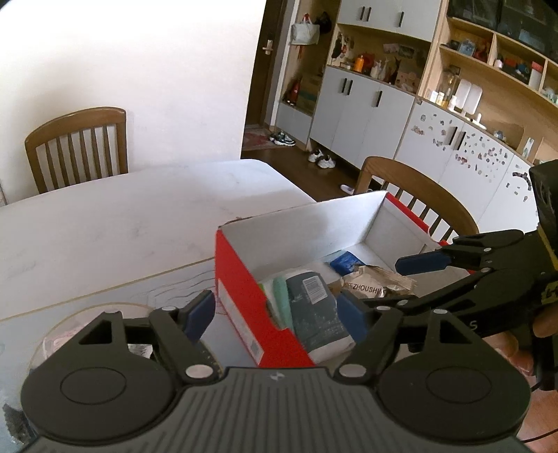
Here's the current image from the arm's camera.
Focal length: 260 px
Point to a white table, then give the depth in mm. column 115, row 223, 377 mm
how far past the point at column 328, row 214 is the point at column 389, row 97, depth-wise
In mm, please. About 1379 mm.
